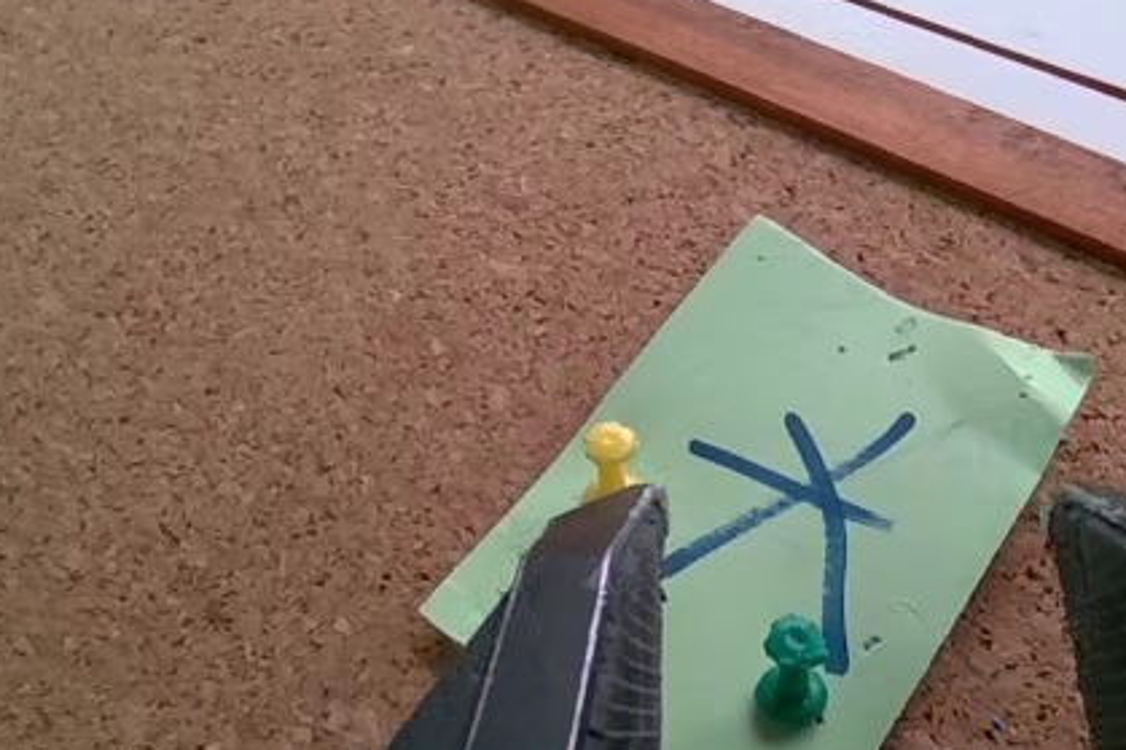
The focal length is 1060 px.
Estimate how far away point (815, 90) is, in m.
0.18
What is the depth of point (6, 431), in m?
0.15
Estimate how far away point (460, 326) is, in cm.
15.4
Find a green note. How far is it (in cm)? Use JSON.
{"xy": [850, 447], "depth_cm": 14.0}
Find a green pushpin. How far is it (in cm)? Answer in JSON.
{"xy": [788, 692], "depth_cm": 11.8}
